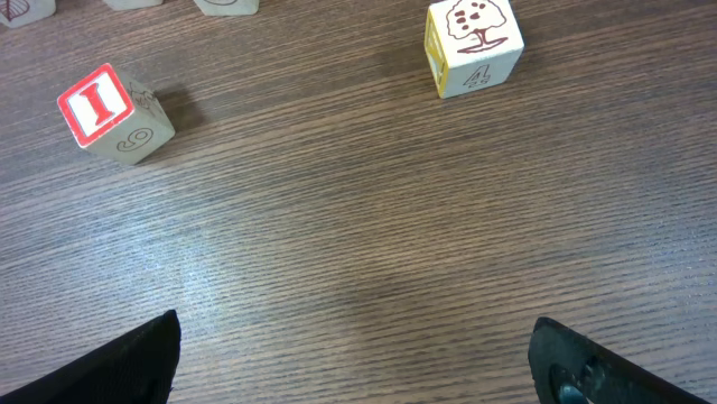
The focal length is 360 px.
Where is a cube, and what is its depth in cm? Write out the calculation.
Position in the image: (115, 117)
Edge pixels: (77, 143), (151, 92)
Span in pixels = sqrt((151 - 77)^2 + (143 - 92)^2) = 90 px
Real span ≈ 4.3 cm
Depth = focal length * real span / span in pixels = 360 * 4.3 / 90 = 17.2 cm
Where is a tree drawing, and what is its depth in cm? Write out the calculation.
Position in the image: (474, 16)
Edge pixels: (448, 28), (505, 22)
Span in pixels = sqrt((505 - 448)^2 + (28 - 22)^2) = 57 px
Real span ≈ 2.2 cm
Depth = focal length * real span / span in pixels = 360 * 2.2 / 57 = 13.9 cm
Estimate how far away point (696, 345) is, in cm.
14.2
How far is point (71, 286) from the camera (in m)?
0.179
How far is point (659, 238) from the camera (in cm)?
15.0
